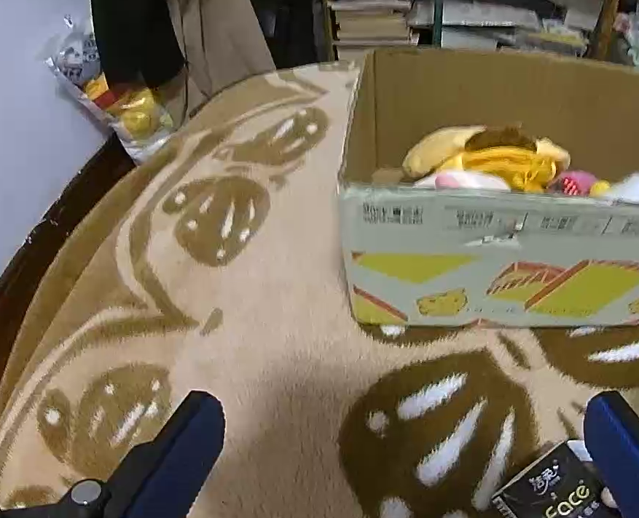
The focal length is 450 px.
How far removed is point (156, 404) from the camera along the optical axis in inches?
10.47

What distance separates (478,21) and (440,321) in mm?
930

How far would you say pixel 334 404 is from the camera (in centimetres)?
24.3

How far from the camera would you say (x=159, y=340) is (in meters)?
0.305

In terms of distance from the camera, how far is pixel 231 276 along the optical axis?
1.056ft

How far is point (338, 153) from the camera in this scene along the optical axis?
38.9 centimetres

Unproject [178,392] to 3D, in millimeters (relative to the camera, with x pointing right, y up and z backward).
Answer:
(-91, -82, -264)

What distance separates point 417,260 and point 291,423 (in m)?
0.115

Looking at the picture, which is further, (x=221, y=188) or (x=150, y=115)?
(x=150, y=115)

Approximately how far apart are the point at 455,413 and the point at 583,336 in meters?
0.098

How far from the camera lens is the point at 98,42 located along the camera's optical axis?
0.828 m

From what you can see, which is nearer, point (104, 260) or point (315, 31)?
point (104, 260)

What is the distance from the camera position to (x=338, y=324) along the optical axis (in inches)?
10.80

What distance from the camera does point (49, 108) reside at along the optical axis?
91.8cm

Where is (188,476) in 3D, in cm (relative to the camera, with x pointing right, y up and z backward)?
(-3.2, -4.8, -9.0)

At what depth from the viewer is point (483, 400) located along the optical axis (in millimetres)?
231

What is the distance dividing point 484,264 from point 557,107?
15.6 cm

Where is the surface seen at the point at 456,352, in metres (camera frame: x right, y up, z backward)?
(0.078, -0.055, -0.249)

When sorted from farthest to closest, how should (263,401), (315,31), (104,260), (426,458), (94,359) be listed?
(315,31) > (104,260) > (94,359) > (263,401) > (426,458)

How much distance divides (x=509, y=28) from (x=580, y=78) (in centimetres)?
82.3

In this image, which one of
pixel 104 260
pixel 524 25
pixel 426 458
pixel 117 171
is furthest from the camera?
pixel 117 171

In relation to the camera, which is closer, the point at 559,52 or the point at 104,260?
the point at 104,260

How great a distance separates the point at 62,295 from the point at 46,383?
14.3 cm
